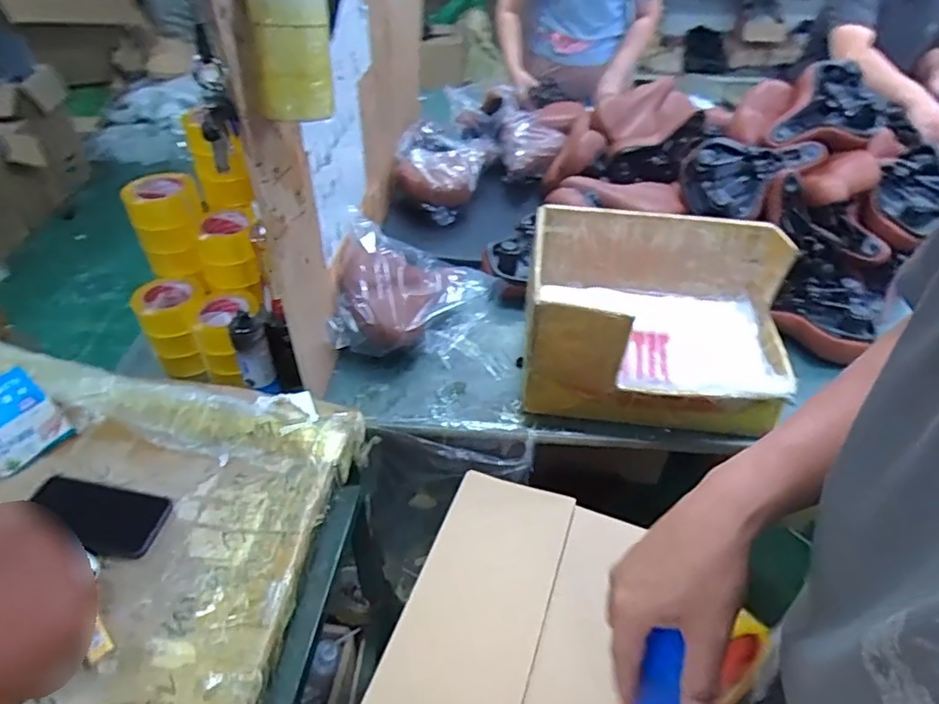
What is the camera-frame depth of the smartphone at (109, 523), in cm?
72.0
